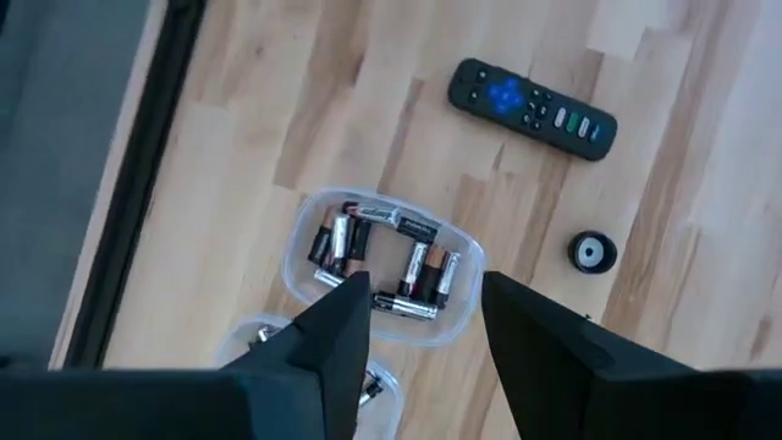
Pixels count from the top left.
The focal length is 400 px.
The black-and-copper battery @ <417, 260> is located 0.234 m from the end effector's fingertips.
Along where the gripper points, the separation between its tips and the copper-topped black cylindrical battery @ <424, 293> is 0.207 m.
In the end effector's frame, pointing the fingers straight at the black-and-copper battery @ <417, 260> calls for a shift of 0.009 m right and 0.092 m down.
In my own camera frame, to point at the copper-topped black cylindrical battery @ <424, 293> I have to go down.
